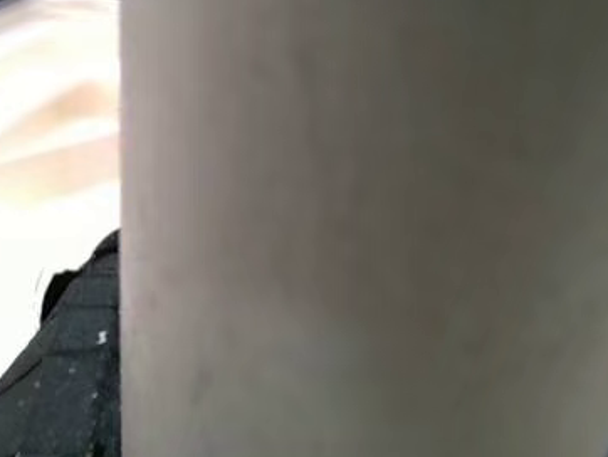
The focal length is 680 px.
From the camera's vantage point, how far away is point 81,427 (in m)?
0.059

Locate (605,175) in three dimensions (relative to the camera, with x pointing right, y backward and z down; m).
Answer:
(0.020, -0.049, -0.004)

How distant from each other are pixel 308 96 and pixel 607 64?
0.019 m

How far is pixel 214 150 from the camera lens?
50mm

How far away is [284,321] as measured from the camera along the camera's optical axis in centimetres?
5.4

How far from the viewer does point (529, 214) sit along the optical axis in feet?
0.161

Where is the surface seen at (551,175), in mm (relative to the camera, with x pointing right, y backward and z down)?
(16, -48, -4)

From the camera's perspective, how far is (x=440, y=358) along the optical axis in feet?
0.180

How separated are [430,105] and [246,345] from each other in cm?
2.4

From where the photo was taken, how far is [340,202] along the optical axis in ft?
0.161

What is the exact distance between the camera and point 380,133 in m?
0.047

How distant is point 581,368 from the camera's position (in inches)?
2.30

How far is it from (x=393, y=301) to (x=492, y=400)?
0.013 metres

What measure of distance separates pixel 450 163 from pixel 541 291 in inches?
0.49

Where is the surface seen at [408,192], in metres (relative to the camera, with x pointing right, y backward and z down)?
(0.007, -0.048, -0.003)

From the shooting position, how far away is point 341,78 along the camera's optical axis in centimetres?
4.5
